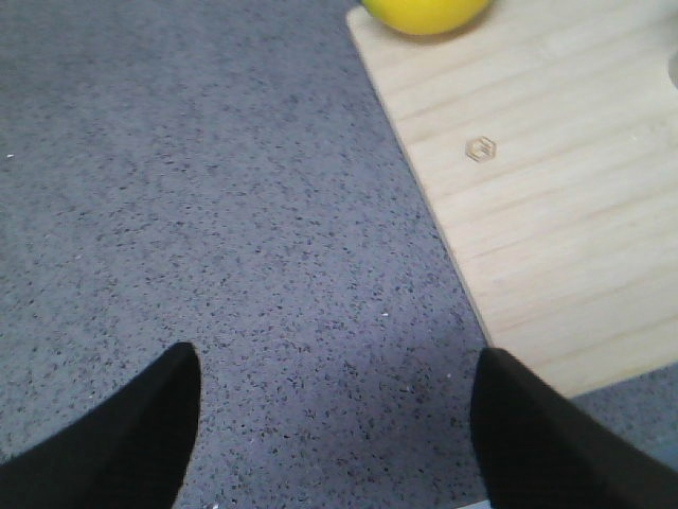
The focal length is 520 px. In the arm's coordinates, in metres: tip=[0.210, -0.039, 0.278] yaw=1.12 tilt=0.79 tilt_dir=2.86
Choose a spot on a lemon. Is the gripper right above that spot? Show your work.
Lemon: pixel (410, 16)
Going straight down, the gripper lands at: (383, 430)
Error right in the image ≈ 0.023 m
Error up in the image ≈ 0.230 m
Image right, in the arm's axes = (cos(yaw), sin(yaw)) = (cos(1.12), sin(1.12)) = (0.436, 0.900)
Image up, in the arm's axes = (-sin(yaw), cos(yaw)) = (-0.900, 0.436)
Move = error right × image right + error up × image up = 0.023 × (0.436, 0.900) + 0.230 × (-0.900, 0.436) = (-0.197, 0.121) m
Target = tip + move = (0.210, -0.039) + (-0.197, 0.121) = (0.013, 0.082) m
Length of the move = √((-0.197)² + 0.121²) = 0.231 m
Lined up (within 0.02 m)? 0.231 ≥ 0.02, so no
